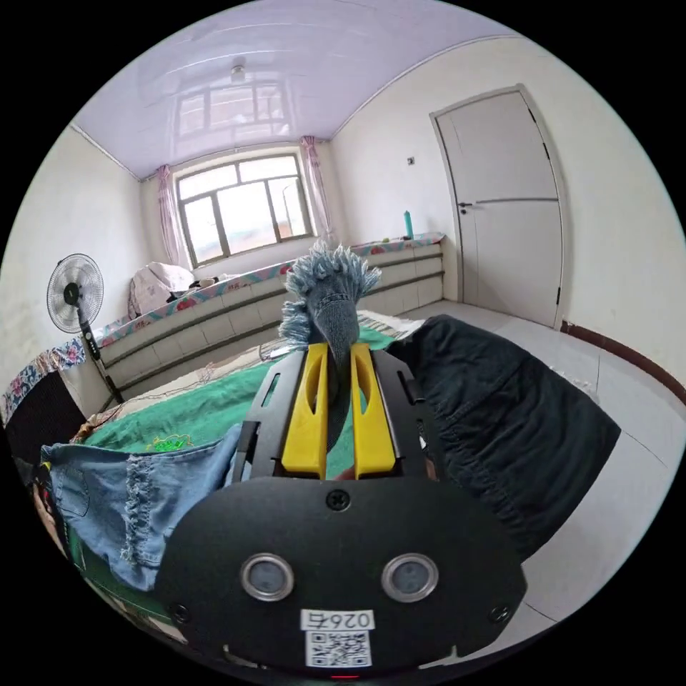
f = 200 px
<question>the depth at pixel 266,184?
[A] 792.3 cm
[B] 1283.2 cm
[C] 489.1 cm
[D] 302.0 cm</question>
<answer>[D] 302.0 cm</answer>
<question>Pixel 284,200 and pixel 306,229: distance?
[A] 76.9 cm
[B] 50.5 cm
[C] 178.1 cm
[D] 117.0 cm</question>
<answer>[A] 76.9 cm</answer>
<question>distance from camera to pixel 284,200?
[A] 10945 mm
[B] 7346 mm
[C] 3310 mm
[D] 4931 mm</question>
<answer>[C] 3310 mm</answer>
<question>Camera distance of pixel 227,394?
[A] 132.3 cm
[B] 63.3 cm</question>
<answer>[B] 63.3 cm</answer>
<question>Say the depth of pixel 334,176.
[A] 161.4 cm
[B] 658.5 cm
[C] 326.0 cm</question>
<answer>[C] 326.0 cm</answer>
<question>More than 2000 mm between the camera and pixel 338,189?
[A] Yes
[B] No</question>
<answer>[A] Yes</answer>
